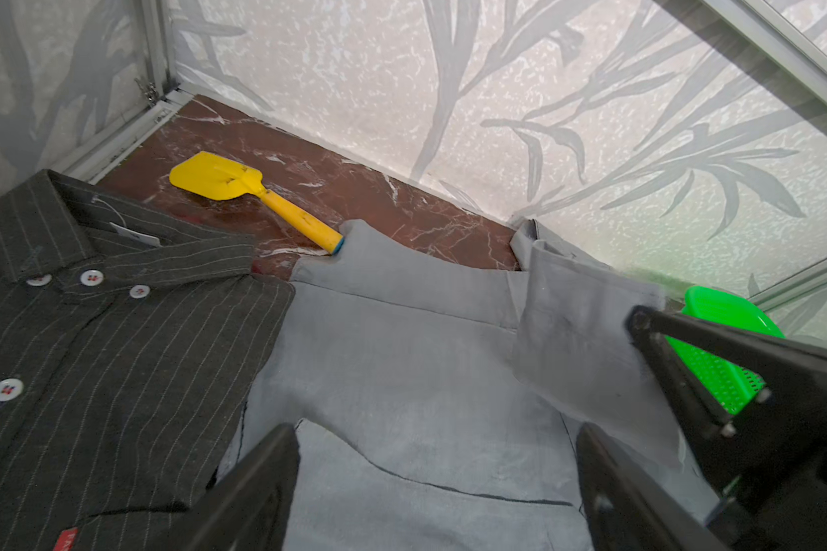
Q1. How far does the hand have to reach forward to get level with the grey cloth at <358, 508>?
Options: 6.9 inches | 3.7 inches
A1. 3.7 inches

Q2. In the eye-in-hand camera, how far vertically is the dark pinstriped shirt at <96, 454> from the gripper's approach line?
Options: 4.0 inches down | 4.0 inches up
A2. 4.0 inches down

Q3. how far forward along the tool axis is the dark pinstriped shirt at <96, 454> relative to the finger tips
Options: 2.7 inches | 5.5 inches | 11.1 inches | 1.3 inches
A3. 2.7 inches

Q4. Which direction, left or right, aligns the end effector with the grey cloth at <358, 508>?
Options: right | left
A4. left

Q5. For the next grasp on the dark pinstriped shirt at <96, 454>, shift left or shift right?
Options: right | left
A5. left

